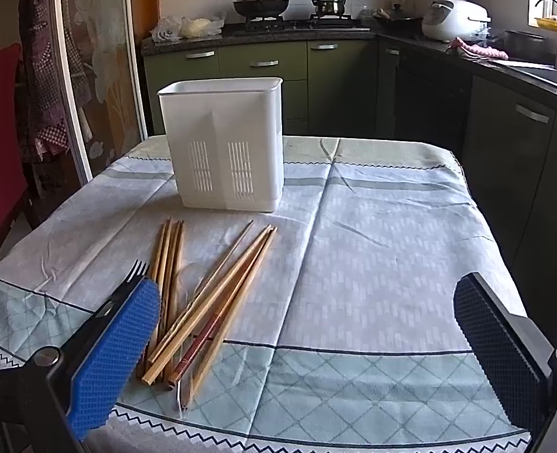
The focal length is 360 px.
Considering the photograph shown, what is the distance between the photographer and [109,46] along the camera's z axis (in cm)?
126.1

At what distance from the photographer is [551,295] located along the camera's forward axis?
78.2 centimetres

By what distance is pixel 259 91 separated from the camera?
1.206ft

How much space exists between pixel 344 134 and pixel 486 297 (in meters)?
2.056

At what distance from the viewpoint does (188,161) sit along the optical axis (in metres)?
0.436

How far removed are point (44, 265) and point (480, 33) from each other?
1.805 meters

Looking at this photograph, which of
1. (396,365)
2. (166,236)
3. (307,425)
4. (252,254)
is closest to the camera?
(307,425)

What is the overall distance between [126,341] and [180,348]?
213mm

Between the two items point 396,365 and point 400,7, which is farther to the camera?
point 400,7

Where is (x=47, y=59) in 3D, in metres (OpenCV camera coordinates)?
(-0.855, -0.567, 1.022)

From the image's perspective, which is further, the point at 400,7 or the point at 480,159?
the point at 400,7

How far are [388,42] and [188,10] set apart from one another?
4.244 ft

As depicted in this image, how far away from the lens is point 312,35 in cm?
168.6

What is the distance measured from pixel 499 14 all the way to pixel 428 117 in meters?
0.766

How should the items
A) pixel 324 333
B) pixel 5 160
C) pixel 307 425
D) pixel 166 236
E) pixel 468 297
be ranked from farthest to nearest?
1. pixel 5 160
2. pixel 166 236
3. pixel 324 333
4. pixel 307 425
5. pixel 468 297

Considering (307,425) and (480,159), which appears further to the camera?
(480,159)

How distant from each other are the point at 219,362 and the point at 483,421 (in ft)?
0.690

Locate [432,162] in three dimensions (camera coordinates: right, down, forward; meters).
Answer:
(0.251, -0.101, 0.548)

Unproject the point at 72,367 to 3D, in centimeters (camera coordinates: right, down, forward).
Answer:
(-4.8, 3.4, 7.1)

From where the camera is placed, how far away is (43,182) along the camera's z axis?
1.984 metres

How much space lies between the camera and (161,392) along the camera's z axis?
0.255 metres

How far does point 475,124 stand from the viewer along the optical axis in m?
1.053

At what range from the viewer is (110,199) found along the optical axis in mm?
512
